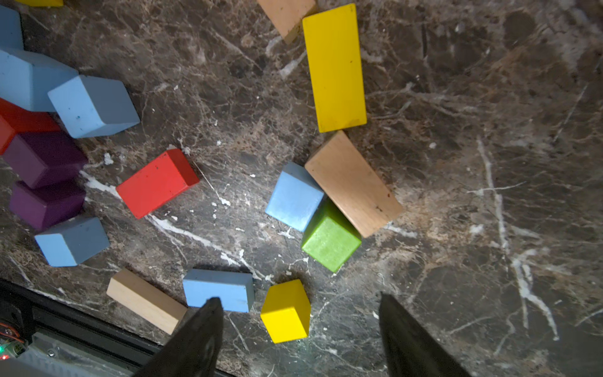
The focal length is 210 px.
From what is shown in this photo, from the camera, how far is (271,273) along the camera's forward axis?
7.51 inches

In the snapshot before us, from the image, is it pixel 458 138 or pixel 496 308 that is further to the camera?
pixel 496 308

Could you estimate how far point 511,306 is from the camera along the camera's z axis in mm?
167

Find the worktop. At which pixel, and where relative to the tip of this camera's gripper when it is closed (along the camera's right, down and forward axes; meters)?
(456,130), offset (0.101, -0.085, 0.042)

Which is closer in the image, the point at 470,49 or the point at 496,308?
the point at 470,49

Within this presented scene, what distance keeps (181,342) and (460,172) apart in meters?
0.176

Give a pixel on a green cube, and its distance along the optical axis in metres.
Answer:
(328, 239), 0.139 metres

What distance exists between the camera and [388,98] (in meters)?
0.138

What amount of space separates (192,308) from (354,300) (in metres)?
0.165

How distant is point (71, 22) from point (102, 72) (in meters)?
0.034

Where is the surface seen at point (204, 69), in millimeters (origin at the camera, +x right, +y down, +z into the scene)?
(-67, -77, 148)

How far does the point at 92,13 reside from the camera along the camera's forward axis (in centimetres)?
14.8

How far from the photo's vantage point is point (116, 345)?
25.2cm

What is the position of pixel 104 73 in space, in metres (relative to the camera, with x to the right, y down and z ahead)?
(-0.148, -0.080, 0.159)

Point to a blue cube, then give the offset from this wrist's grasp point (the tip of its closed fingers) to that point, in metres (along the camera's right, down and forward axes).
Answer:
(295,197), offset (-0.004, -0.044, 0.039)

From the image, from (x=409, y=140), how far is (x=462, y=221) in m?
0.070

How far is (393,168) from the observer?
15.0cm

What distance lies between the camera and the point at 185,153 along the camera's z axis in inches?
6.65

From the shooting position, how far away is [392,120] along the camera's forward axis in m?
0.141

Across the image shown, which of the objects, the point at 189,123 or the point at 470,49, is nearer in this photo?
the point at 470,49
